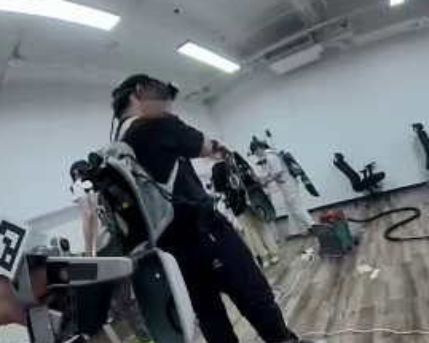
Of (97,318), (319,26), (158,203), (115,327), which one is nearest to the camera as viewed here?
(97,318)

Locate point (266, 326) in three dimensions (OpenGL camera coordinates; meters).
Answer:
(0.203, -0.701, -0.944)

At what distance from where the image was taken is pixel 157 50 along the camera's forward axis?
369.9 centimetres

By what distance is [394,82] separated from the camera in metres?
3.403

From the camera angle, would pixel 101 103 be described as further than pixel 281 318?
Yes

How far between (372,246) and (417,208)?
1223 millimetres

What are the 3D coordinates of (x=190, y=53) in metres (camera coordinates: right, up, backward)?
(-0.363, 1.523, -3.221)

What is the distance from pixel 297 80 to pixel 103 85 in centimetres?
329.5

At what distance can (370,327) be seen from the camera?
0.939m

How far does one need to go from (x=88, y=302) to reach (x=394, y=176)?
4593mm

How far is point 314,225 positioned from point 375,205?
1.927 meters

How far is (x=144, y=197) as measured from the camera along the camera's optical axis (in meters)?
0.938

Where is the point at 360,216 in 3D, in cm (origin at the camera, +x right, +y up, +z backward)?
(208.4, -59.3, -299.8)

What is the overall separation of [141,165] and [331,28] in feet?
13.119

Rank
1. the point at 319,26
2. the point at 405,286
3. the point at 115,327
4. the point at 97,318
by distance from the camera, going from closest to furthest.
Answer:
the point at 97,318 < the point at 405,286 < the point at 115,327 < the point at 319,26

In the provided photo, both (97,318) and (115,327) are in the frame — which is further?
(115,327)

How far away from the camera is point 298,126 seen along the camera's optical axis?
452.5 cm

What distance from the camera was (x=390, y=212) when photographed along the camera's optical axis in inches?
103.15

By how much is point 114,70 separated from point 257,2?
2228 millimetres

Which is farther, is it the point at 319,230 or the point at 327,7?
the point at 327,7

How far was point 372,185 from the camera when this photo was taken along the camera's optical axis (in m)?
3.543

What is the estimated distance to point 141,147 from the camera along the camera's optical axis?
100.8 centimetres

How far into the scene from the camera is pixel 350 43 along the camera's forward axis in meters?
3.513
